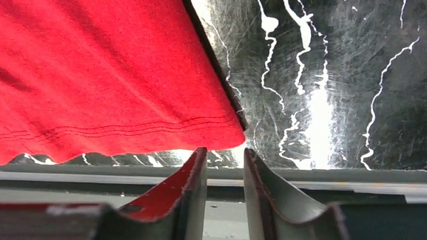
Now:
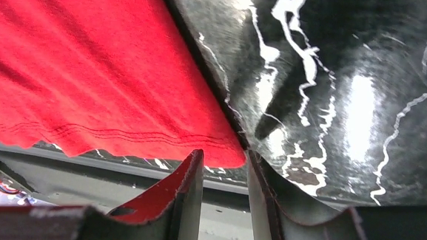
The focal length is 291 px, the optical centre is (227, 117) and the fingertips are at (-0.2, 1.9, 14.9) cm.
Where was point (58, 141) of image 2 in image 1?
[45, 147]
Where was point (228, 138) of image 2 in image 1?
[229, 116]
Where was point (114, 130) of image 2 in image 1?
[109, 126]
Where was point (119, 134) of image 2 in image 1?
[115, 130]
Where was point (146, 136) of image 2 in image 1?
[144, 127]
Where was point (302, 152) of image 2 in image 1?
[298, 123]
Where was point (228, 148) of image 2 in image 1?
[229, 126]
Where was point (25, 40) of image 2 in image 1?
[21, 33]
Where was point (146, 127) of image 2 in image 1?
[145, 117]
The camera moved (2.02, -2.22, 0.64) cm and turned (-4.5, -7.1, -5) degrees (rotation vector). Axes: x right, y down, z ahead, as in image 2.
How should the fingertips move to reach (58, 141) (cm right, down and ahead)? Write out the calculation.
Match in image 1: (45, 147)
Lens distortion: small
Corrected for the turn = (45, 147) rotated by (4.5, 7.1, 5) degrees = (91, 109)
Disparity in x = 91 - 58 = 33 px
Pixels from centre = 91 - 227 = -136 px
Depth = (focal length * move right - pixels from centre * move ahead) / disparity = (291 * 2.02 - (-136) * 0.64) / 33 = (587.82 - (-87.04)) / 33 = 674.86 / 33 = 20.5 cm
Right of the camera ~ -12.1 cm
Down from the camera ~ 1.7 cm
Offset = (right, down, depth) - fingertips = (-12.1, 1.7, 20.5) - (-0.2, 1.9, 14.9) = (-11.9, -0.2, 5.6) cm
Between the fingers? no
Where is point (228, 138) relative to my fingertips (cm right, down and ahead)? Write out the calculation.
Match in image 1: (229, 116)
Lens distortion: small
Corrected for the turn = (229, 116) rotated by (4.5, 7.1, 5) degrees = (266, 95)
Disparity in y = 95 - 138 = -43 px
Pixels from centre = 95 - 117 = -22 px
Depth = (focal length * move down - pixels from centre * move ahead) / disparity = (291 * (-2.22) - (-22) * 0.64) / (-43) = (-646.02 - (-14.08)) / (-43) = -631.94 / (-43) = 14.7 cm
Right of the camera = (x - centre x) * depth / focal length = (228 - 227) * 14.7 / 291 = 0.1 cm
Down from the camera = (y - centre y) * depth / focal length = (138 - 117) * 14.7 / 291 = 1.1 cm
Offset = (right, down, depth) - fingertips = (0.1, 1.1, 14.7) - (-0.2, 1.9, 14.9) = (0.3, -0.8, -0.2) cm
Between the fingers? maybe
